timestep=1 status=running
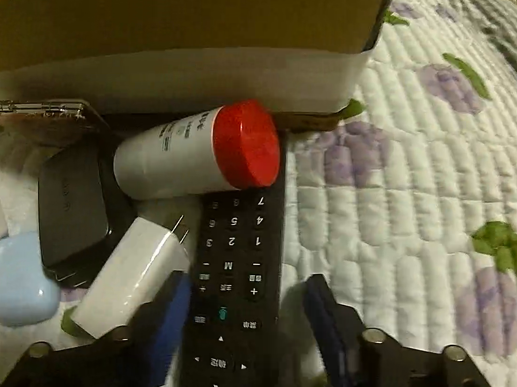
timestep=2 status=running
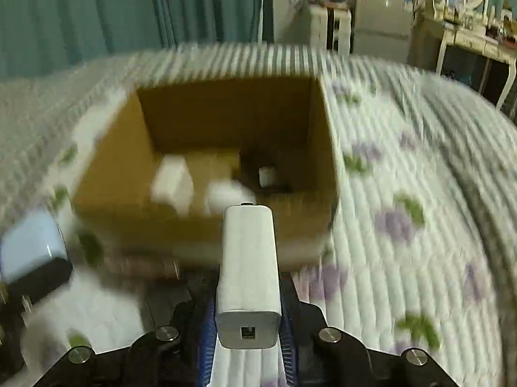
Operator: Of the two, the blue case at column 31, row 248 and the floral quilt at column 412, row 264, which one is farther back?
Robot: floral quilt
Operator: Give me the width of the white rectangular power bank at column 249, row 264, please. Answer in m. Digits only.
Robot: 0.021
